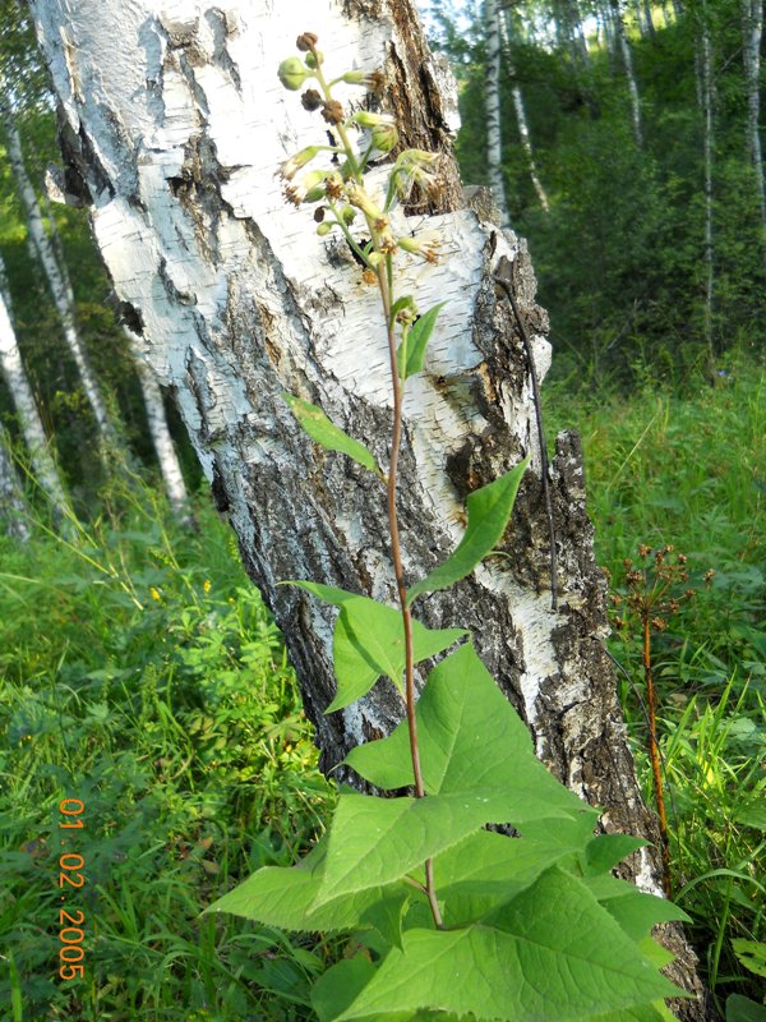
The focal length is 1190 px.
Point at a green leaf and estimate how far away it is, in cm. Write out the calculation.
Position in the image: (470, 745)
Edges: (404, 722), (595, 814)
Size in the image = √((595 − 404)² + (814 − 722)²) = 212 px
Real size ≈ 14.4 cm
Distance from the camera = focal length × real size / size in the image = 1190 × 14.4 / 212 = 80.8 cm
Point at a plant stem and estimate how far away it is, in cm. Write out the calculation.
Position in the image: (398, 558)
Edges: (388, 257), (439, 926)
Size in the image = √((439 − 388)² + (926 − 257)²) = 671 px
Real size ≈ 43.5 cm
Distance from the camera = focal length × real size / size in the image = 1190 × 43.5 / 671 = 77.1 cm
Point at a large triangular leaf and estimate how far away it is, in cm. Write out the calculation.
Position in the image: (410, 833)
Edges: (326, 861), (543, 795)
Size in the image = √((543 − 326)² + (861 − 795)²) = 227 px
Real size ≈ 12.9 cm
Distance from the camera = focal length × real size / size in the image = 1190 × 12.9 / 227 = 67.6 cm
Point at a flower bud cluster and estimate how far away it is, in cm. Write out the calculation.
Position in the image: (352, 162)
Edges: (299, 37), (393, 254)
Size in the image = √((393 − 299)² + (254 − 37)²) = 236 px
Real size ≈ 14.7 cm
Distance from the camera = focal length × real size / size in the image = 1190 × 14.7 / 236 = 74.1 cm
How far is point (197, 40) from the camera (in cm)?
89.5
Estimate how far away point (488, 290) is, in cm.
92.4
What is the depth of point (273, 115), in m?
0.910
